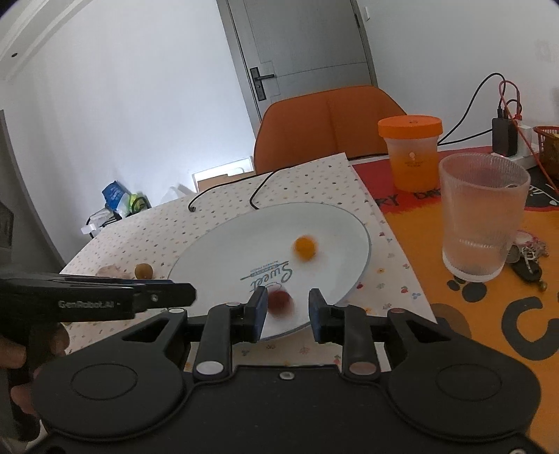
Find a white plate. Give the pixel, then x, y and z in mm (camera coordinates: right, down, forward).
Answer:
(217,265), at (-82, 40, 292)

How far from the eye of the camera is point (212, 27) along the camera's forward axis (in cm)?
128.1

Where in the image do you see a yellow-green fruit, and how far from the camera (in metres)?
(143,270), 0.321 metres

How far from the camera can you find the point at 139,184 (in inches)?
72.39

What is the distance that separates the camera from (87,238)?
2.060 metres

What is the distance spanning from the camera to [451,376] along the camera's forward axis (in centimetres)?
4.6

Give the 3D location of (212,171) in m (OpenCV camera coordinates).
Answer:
(-0.540, -0.426, 1.789)

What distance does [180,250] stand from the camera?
37.5cm

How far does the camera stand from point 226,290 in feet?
0.873

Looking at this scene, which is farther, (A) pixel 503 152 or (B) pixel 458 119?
(B) pixel 458 119

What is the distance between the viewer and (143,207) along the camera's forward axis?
6.088 ft

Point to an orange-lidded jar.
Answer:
(412,154)

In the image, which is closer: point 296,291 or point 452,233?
point 452,233

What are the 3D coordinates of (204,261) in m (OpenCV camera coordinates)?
(-0.097, 0.035, 0.290)

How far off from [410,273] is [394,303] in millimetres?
38

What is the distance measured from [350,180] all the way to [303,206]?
0.160 metres

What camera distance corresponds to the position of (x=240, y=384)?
0.051 metres

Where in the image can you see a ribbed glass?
(484,216)

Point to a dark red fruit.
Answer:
[279,302]

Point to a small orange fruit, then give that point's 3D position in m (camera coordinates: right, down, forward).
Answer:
(305, 246), at (0.018, 0.016, 0.268)

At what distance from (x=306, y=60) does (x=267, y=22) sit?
1.233ft

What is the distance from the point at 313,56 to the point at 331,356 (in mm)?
1724

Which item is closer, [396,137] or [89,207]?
[396,137]
